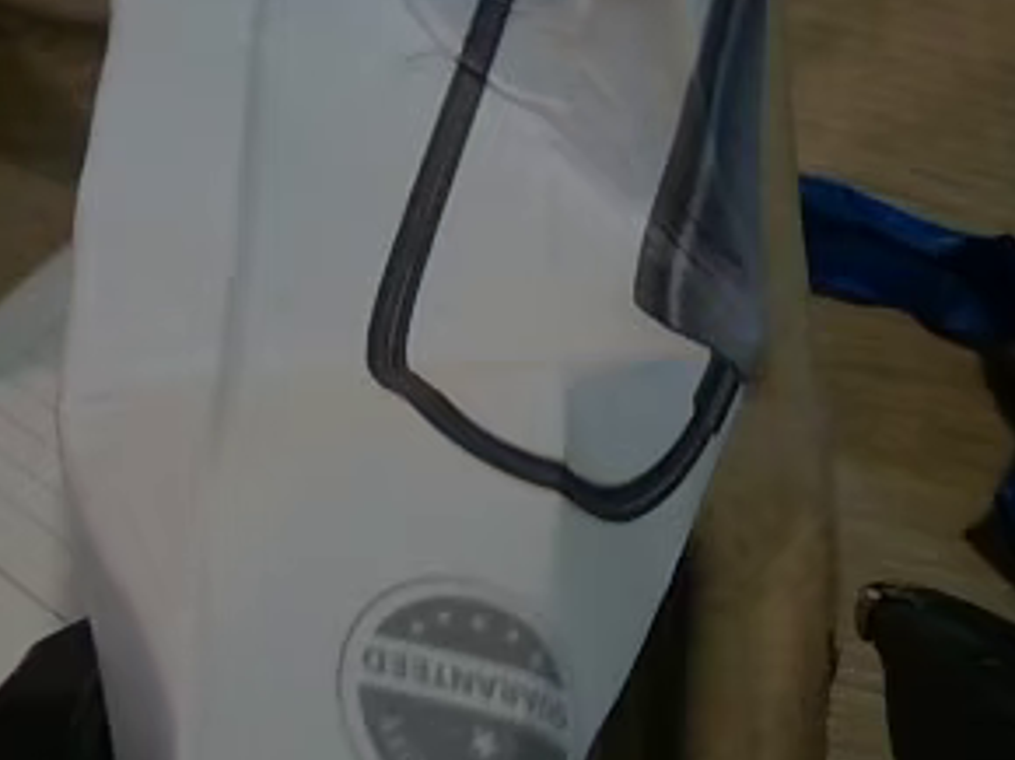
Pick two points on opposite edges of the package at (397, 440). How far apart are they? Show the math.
Physical span ≈ 4.1 cm
Opposite edges: (64, 431), (714, 450)
Span in the image = √((714 - 64)² + (450 - 431)²) = 650 px
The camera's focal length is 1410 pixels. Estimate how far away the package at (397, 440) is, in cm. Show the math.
Distance = focal length · physical span / span in the image = 1410 · 4.1 / 650 = 8.9 cm
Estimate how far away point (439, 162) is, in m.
0.096
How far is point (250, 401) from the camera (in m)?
0.084
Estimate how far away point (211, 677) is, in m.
0.074
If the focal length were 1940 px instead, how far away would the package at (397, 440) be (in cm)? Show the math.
Distance = focal length · physical span / span in the image = 1940 · 4.1 / 650 = 12.2 cm
